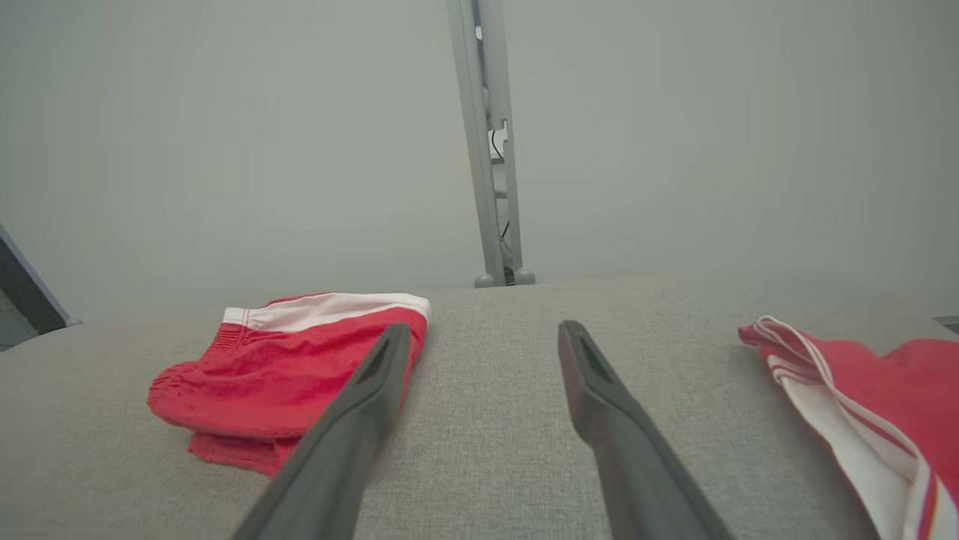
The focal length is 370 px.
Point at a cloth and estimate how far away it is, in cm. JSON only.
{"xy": [251, 394], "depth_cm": 23.3}
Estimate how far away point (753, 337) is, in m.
0.23
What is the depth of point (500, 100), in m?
0.56
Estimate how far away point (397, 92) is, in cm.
55.8
